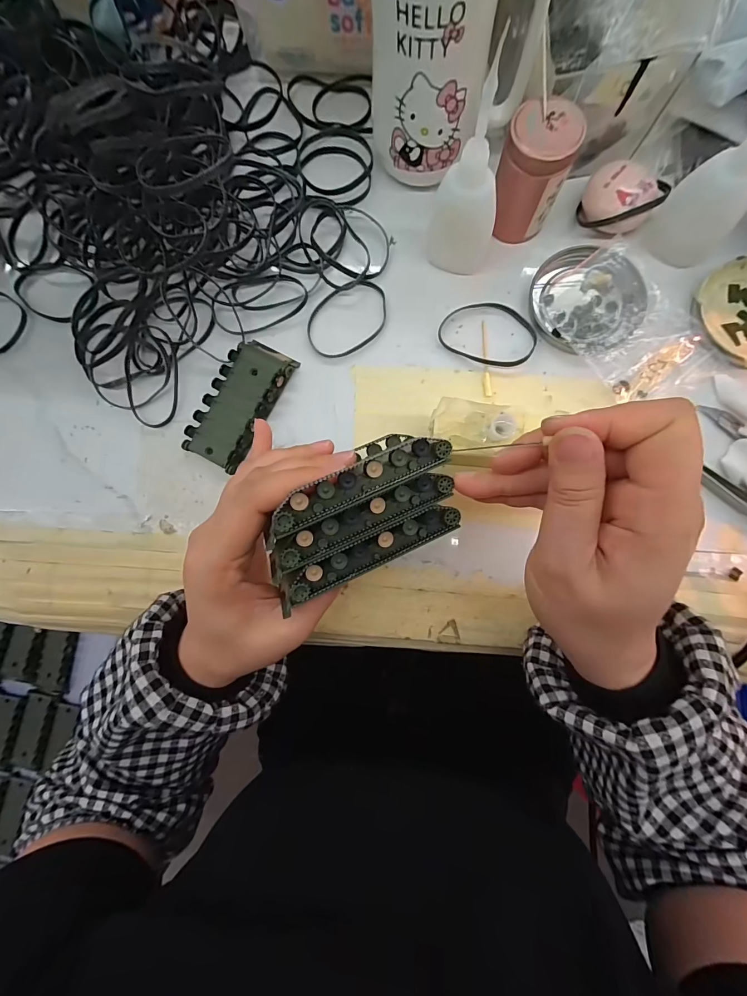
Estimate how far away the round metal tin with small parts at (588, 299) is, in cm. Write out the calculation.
Opposite edges: (528, 299), (648, 299)
Real span ≈ 8.6 cm
Span in the image = 648 − 528 = 120 px
Focal length ≈ 370 px
Depth = focal length × real span ÷ span in the image = 370 × 8.6 ÷ 120 = 26.5 cm
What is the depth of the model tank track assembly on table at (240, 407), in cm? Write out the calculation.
Opposite edges: (270, 348), (205, 459)
Real span ≈ 9.4 cm
Span in the image = √((270 − 205)² + (459 − 348)²) = 129 px
Depth = focal length × real span ÷ span in the image = 370 × 9.4 ÷ 129 = 27.0 cm
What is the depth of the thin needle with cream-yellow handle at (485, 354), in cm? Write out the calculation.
Opposite edges: (481, 322), (489, 401)
Real span ≈ 5.8 cm
Span in the image = √((489 − 481)² + (401 − 322)²) = 79 px
Depth = focal length × real span ÷ span in the image = 370 × 5.8 ÷ 79 = 27.2 cm
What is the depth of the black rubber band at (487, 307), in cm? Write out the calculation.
Opposite edges: (443, 319), (536, 347)
Real span ≈ 7.2 cm
Span in the image = √((536 − 443)² + (347 − 319)²) = 97 px
Depth = focal length × real span ÷ span in the image = 370 × 7.2 ÷ 97 = 27.5 cm
